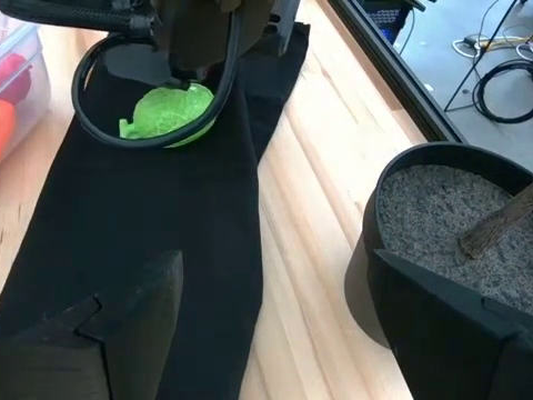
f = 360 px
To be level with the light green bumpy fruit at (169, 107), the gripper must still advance 0.19 m.
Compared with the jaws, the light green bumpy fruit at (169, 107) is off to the left.
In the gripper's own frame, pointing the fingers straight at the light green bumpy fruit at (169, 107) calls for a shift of 0.07 m to the left and 0.03 m up.
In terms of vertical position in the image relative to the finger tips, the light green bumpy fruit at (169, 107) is further up.
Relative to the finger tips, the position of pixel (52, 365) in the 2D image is lower.
